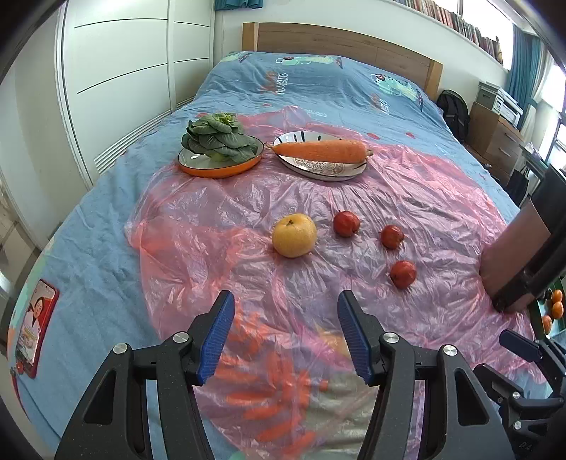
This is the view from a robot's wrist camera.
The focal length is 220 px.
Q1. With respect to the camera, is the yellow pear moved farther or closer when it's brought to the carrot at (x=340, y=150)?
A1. Farther.

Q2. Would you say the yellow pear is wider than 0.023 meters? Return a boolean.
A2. True

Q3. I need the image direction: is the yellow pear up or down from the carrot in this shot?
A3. Down.

